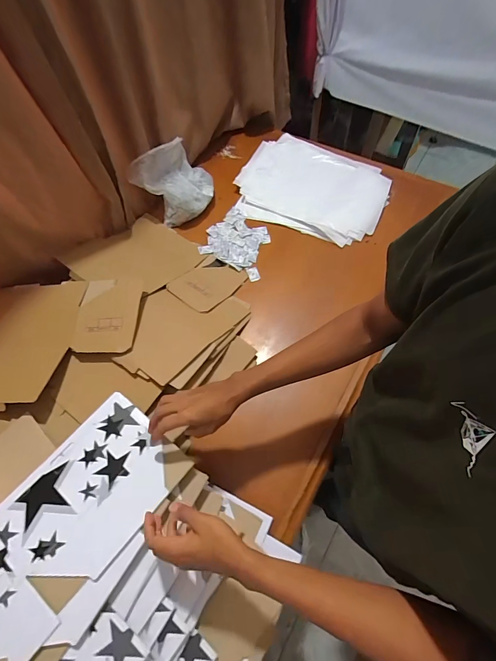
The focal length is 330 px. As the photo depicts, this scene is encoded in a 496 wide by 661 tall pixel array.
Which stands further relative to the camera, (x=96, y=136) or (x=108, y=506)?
(x=96, y=136)

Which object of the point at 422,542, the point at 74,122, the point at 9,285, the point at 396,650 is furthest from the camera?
the point at 9,285

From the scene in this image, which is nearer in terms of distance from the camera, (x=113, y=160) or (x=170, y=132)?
(x=113, y=160)

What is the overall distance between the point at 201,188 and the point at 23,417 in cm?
73.7

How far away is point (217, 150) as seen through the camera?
113.0 centimetres

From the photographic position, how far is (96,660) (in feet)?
1.582

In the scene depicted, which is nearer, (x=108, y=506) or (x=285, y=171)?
(x=108, y=506)

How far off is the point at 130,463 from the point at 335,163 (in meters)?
1.010

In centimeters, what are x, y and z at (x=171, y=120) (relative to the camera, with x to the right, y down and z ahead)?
(-24.3, -66.7, 104.8)

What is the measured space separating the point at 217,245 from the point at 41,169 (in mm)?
438

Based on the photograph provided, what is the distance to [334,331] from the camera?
1.632ft

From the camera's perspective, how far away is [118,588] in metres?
0.515

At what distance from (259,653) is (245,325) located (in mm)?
620

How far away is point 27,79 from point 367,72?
110.4 cm

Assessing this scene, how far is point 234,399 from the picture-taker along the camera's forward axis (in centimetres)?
52.9

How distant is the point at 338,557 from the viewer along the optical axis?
124.6cm

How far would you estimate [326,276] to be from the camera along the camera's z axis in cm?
92.1

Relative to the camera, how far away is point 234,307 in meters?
0.854

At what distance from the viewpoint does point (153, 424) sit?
0.543 metres

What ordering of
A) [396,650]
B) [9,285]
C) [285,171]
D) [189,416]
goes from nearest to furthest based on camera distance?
[396,650] < [189,416] < [9,285] < [285,171]

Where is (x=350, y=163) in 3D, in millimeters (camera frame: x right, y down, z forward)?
(322, -527, 1038)

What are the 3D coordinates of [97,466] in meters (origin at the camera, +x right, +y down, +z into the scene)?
(-0.261, 0.236, 0.571)

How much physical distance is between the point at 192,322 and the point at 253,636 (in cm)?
60.5
